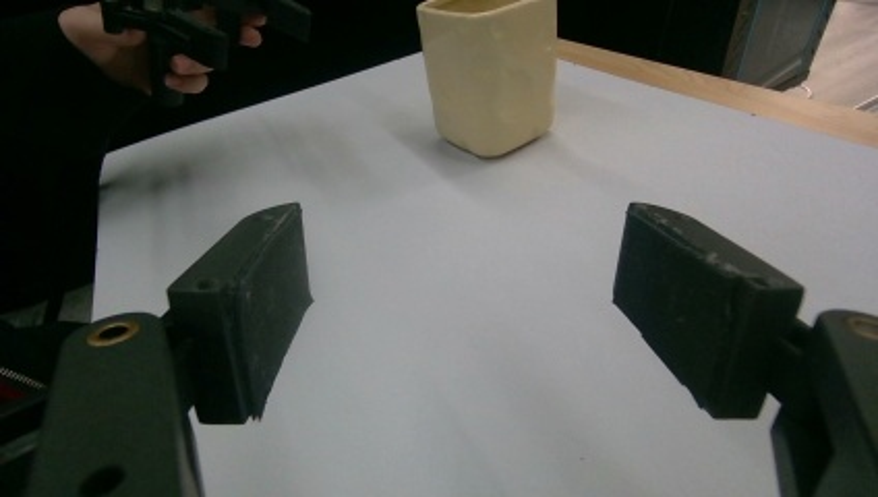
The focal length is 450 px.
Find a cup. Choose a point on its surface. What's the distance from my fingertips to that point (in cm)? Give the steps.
Where the fingertips would meet: pixel (473, 274), depth ≈ 11.2 cm
Cup: pixel (489, 38), depth ≈ 30.0 cm
Ahead = object depth - fingertip depth = 30.0 - 11.2 = 18.8 cm
Right of the fingertips ≈ 2.6 cm
Down from the fingertips ≈ -14.7 cm
Straight-line distance = sqrt(ahead^2 + right^2 + down^2) = sqrt(18.8^2 + 2.6^2 + (-14.7)^2) = 24.0 cm
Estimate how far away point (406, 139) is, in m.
0.415
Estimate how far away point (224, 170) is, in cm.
42.2
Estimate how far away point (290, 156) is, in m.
0.425
